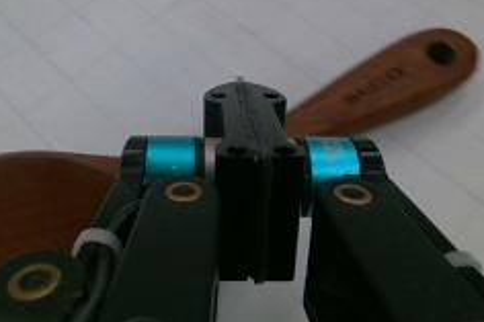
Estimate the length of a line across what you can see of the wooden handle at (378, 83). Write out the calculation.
True size: about 2.2 cm
Opposite edges: (365, 60), (397, 117)
Size in pixels = sqrt((397 - 365)^2 + (117 - 60)^2) = 65 px
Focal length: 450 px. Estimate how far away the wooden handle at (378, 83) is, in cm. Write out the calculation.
Depth = focal length * true size / size in pixels = 450 * 2.2 / 65 = 15.2 cm
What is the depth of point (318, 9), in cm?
17.2
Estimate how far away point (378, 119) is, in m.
0.141
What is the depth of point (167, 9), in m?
0.169
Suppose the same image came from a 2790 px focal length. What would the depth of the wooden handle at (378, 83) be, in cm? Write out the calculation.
Depth = focal length * true size / size in pixels = 2790 * 2.2 / 65 = 94.4 cm
